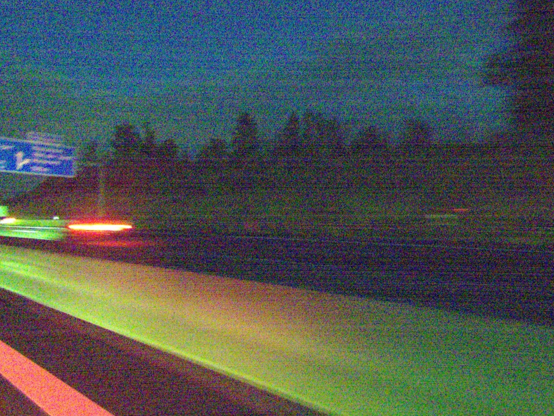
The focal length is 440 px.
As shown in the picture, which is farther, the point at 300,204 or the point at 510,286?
the point at 300,204

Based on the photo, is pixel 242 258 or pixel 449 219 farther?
pixel 449 219

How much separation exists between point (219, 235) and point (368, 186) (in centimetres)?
1211

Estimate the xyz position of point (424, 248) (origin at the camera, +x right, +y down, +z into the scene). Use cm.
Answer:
(585, 157, 1709)

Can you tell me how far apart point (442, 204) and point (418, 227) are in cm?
561

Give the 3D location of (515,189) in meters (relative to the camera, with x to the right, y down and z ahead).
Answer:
(14.12, -1.07, 24.97)

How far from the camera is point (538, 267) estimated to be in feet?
36.0

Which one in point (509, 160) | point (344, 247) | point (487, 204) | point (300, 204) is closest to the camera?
point (344, 247)

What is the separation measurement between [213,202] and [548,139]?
30501mm

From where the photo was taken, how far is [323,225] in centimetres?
2716

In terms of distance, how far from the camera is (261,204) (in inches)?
1563

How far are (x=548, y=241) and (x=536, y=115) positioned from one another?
24.6 metres

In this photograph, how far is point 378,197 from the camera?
31.3 metres

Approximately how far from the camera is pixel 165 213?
4899cm

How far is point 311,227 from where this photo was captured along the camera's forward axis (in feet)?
91.5

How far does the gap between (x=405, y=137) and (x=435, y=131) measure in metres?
6.58

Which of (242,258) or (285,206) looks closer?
(242,258)

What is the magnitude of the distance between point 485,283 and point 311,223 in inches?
937

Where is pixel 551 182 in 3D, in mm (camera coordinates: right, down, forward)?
(15657, -1414, 23807)

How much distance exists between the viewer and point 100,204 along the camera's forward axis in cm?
5680

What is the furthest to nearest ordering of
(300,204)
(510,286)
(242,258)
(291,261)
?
1. (300,204)
2. (242,258)
3. (291,261)
4. (510,286)

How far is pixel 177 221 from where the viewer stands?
44762 millimetres

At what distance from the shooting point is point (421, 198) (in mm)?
28495
